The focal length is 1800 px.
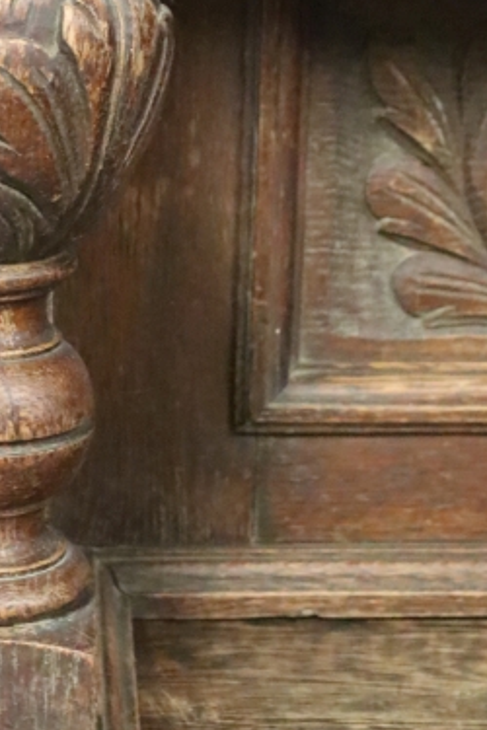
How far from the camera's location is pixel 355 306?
1012 millimetres

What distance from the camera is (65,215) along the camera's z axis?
0.69 m

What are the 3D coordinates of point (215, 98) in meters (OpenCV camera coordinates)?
(-0.01, -0.14, 0.95)

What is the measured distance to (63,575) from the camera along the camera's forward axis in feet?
2.54

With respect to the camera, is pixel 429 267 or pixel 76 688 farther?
pixel 429 267

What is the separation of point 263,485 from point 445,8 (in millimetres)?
282

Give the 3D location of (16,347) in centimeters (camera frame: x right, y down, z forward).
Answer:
(-9, -1, 72)

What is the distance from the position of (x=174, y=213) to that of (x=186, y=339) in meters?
0.07

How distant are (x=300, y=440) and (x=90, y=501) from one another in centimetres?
12

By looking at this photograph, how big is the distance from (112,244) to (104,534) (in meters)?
0.17

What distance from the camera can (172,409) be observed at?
39.3 inches

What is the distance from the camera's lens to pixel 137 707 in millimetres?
893

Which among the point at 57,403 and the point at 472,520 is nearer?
the point at 57,403

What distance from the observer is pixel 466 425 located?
102 centimetres

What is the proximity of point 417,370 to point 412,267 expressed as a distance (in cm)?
6

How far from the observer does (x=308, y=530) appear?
3.38 ft

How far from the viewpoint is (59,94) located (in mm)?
658

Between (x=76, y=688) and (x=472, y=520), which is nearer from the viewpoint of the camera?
(x=76, y=688)

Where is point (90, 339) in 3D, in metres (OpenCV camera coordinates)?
(-0.08, -0.01, 0.98)

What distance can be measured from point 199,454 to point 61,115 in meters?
0.38

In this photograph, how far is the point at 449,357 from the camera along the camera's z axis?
40.4 inches
